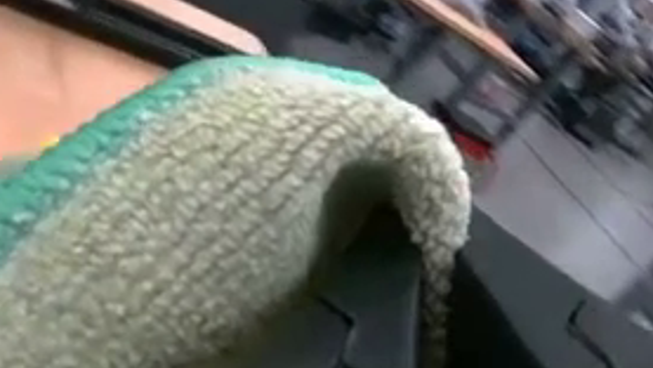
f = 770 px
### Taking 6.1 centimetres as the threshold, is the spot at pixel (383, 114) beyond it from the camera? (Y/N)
Y.

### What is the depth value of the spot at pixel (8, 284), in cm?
Approx. 8.6 centimetres.

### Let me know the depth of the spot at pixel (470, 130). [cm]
Approx. 366.3 centimetres.

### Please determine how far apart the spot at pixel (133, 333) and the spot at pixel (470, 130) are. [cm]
Approx. 365.6 centimetres.

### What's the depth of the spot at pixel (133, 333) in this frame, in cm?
Approx. 8.8 centimetres.

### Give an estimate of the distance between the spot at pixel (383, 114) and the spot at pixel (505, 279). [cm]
Approx. 2.6 centimetres.

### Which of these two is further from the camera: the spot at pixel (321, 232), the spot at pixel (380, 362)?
The spot at pixel (321, 232).

